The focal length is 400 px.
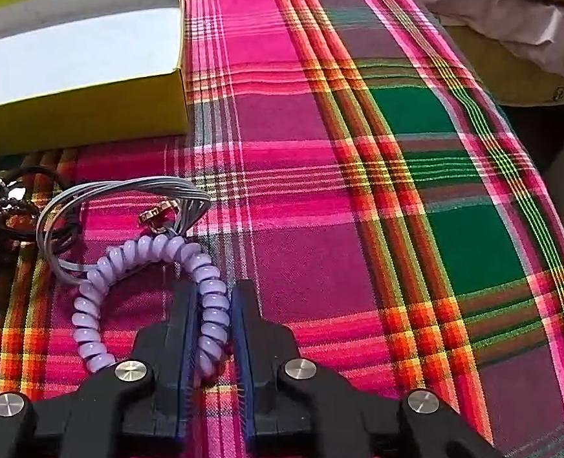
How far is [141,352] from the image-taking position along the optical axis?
85 millimetres

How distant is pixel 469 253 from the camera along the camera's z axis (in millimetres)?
146

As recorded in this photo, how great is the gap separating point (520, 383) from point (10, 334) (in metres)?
0.18

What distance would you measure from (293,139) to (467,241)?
8.5 cm

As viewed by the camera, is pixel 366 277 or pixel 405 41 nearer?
pixel 366 277

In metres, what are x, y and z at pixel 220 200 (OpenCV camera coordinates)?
(-0.023, -0.011, 0.151)

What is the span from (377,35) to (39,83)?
0.679 ft

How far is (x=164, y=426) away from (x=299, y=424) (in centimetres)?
2.5

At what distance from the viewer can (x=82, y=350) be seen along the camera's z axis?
0.359 ft

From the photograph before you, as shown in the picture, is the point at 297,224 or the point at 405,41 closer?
the point at 297,224

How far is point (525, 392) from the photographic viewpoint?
0.378 ft

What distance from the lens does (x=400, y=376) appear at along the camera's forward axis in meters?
0.12

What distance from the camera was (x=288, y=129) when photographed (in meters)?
0.17

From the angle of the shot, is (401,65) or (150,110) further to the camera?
(401,65)

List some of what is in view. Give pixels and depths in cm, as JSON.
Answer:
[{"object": "lilac coil", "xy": [147, 277], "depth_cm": 13.1}]

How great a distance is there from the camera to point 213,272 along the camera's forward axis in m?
0.13

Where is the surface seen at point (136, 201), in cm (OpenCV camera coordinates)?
(-5.6, -1.0, 14.8)

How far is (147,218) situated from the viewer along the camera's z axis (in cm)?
13.6
